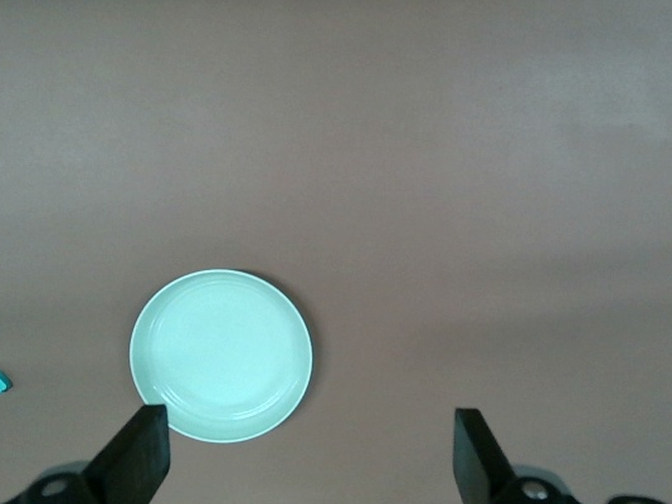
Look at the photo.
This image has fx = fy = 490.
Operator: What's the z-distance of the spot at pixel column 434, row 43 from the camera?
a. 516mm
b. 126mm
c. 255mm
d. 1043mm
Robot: a
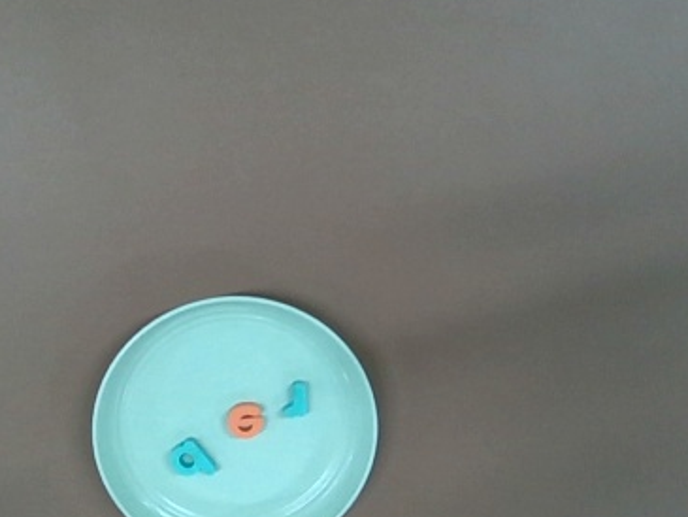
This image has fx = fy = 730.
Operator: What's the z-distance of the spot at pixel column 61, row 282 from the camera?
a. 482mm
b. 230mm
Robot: a
